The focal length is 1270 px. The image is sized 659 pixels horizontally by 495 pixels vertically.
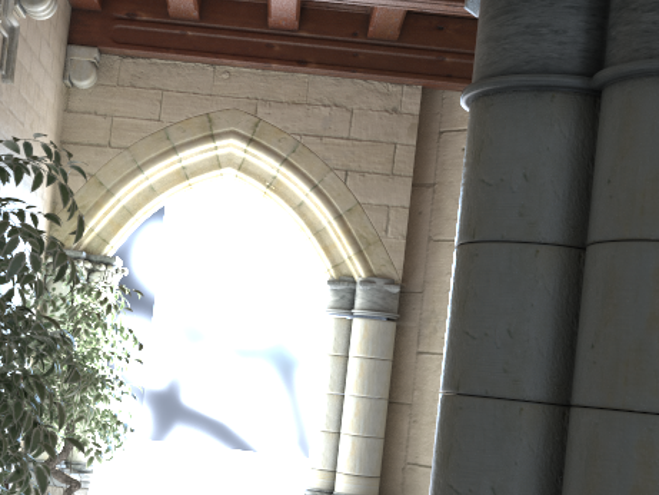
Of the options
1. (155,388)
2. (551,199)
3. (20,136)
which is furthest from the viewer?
(155,388)

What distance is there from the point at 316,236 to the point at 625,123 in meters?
5.96

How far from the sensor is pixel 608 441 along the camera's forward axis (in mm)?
1735

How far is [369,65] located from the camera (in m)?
7.59

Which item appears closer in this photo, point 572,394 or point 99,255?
point 572,394

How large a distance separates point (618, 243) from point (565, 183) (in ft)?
0.51

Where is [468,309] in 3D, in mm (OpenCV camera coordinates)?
(208, 95, 1930)

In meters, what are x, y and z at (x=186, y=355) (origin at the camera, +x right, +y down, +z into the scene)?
(-1.06, 0.80, 9.34)

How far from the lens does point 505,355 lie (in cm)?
188

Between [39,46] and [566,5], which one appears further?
[39,46]

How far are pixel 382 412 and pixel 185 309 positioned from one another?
2387mm

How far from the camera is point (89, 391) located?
20.7ft

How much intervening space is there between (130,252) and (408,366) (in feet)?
8.77

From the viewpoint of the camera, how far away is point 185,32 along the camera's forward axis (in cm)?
756

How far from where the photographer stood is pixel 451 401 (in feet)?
6.34

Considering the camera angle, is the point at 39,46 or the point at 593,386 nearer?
the point at 593,386

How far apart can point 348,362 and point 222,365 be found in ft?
6.28

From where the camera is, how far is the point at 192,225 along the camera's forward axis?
9.44 meters

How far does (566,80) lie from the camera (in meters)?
1.89

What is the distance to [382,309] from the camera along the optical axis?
7531 millimetres

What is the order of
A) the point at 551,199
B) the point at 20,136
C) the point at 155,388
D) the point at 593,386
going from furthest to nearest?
the point at 155,388
the point at 20,136
the point at 551,199
the point at 593,386

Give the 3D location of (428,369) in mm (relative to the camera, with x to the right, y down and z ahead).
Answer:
(588, 734, 7610)

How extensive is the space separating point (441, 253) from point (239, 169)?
133 cm
